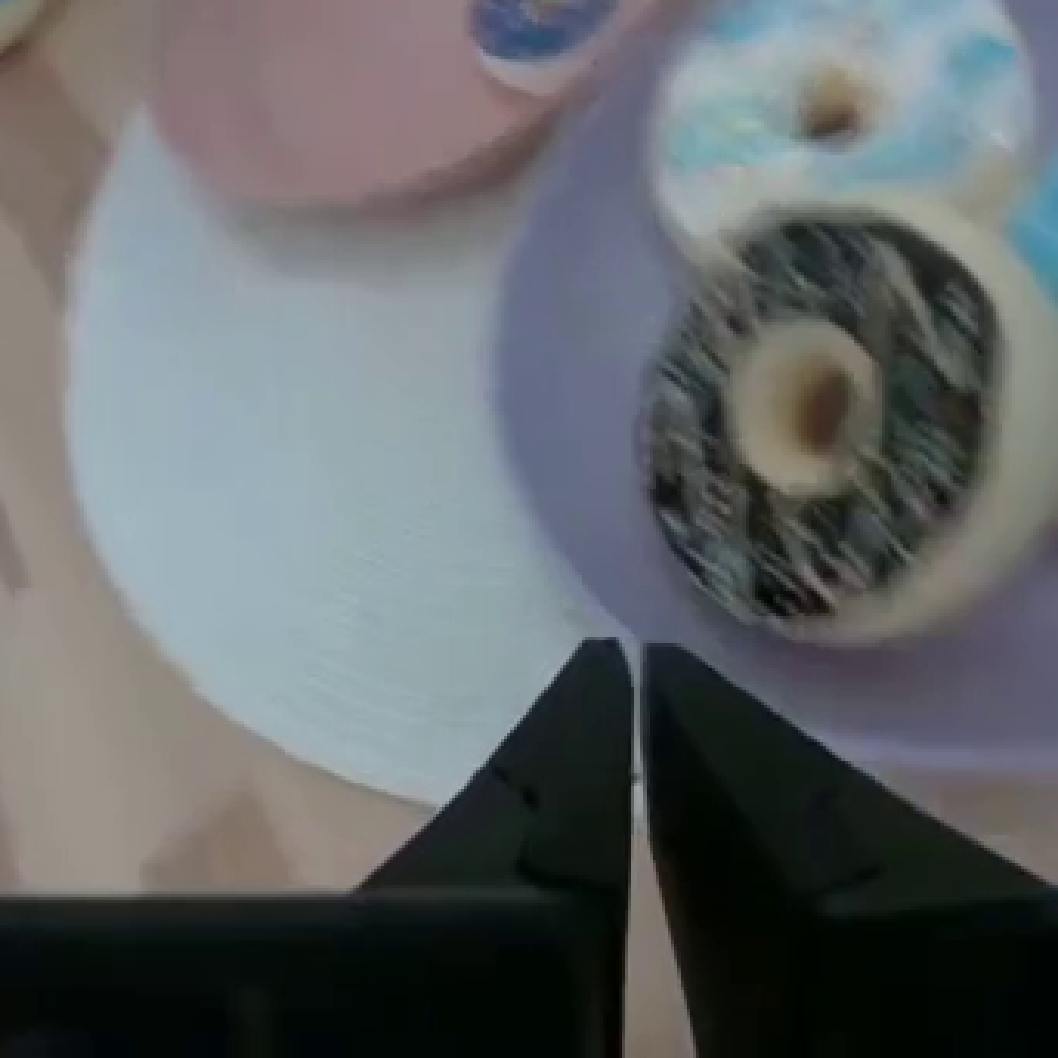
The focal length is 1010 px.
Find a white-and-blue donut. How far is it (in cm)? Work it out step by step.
Location: (892, 35)
Opposite edges: (656, 116), (1028, 77)
Apparent size = √((1028 − 656)² + (116 − 77)²) = 374 px
Physical size ≈ 7.6 cm
Depth = focal length × physical size / apparent size = 1010 × 7.6 / 374 = 20.5 cm
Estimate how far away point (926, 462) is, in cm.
15.5
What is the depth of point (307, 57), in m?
0.33
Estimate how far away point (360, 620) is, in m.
0.24
